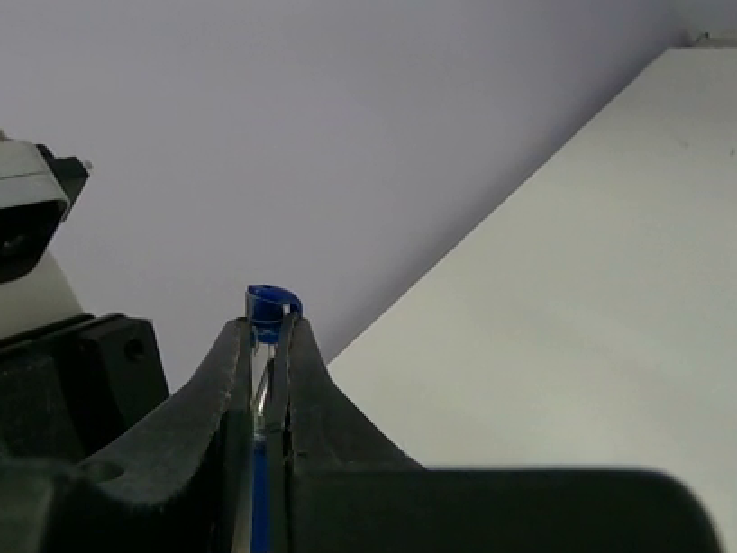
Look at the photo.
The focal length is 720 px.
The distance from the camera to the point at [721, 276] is 49.9cm.
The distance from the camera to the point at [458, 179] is 71.1cm.
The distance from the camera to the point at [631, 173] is 63.7cm.
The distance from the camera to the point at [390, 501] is 3.4cm.
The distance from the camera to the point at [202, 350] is 66.0cm.
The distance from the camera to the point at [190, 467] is 7.4cm.
